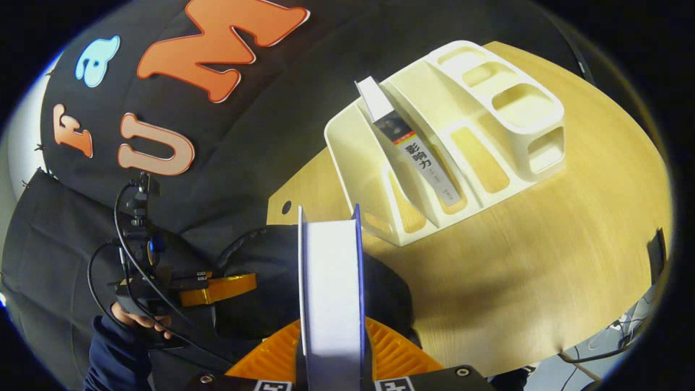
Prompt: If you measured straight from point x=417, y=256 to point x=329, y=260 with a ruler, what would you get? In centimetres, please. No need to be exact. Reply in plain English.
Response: In the real scene, point x=417, y=256 and point x=329, y=260 are separated by 29 cm, point to point.

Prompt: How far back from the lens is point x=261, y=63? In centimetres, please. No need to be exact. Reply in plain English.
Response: Point x=261, y=63 sits 46 cm from the camera.

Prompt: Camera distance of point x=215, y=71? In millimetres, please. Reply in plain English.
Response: The z-distance from the camera to point x=215, y=71 is 436 mm.

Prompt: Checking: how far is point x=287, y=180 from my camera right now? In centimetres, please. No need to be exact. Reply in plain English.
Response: Along the camera's viewing axis, point x=287, y=180 is 91 cm out.

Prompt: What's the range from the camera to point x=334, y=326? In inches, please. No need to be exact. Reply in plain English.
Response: The depth of point x=334, y=326 is 4 in.

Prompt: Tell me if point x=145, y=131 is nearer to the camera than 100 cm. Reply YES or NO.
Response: YES

